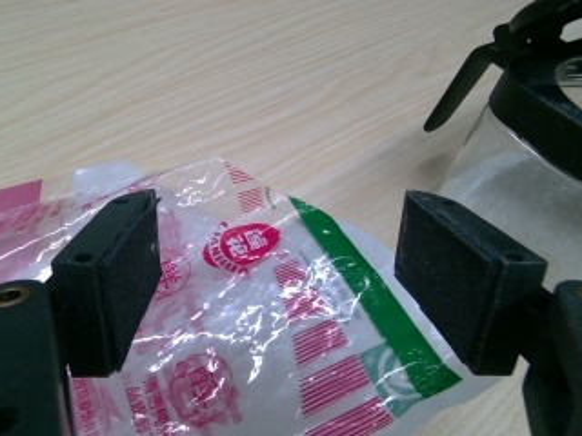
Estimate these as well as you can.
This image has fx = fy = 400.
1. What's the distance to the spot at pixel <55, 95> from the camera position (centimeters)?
23.7 cm
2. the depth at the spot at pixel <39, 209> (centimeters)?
15.7 cm
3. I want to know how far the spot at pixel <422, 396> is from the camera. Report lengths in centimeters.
11.4 cm
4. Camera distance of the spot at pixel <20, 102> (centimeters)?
22.9 cm
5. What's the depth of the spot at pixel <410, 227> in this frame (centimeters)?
10.0 cm
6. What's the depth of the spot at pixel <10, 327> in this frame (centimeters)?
5.6 cm
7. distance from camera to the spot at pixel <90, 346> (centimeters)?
6.9 cm
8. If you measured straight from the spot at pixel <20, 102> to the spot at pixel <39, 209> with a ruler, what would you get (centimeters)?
11.8 cm
